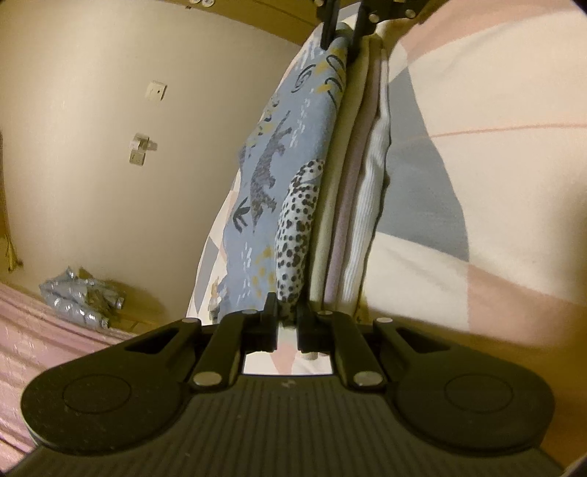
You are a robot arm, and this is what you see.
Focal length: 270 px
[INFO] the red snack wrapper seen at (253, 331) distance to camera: red snack wrapper not visible
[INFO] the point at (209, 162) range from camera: 139.1 centimeters
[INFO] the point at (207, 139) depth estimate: 132.4 centimeters
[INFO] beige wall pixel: (110, 146)
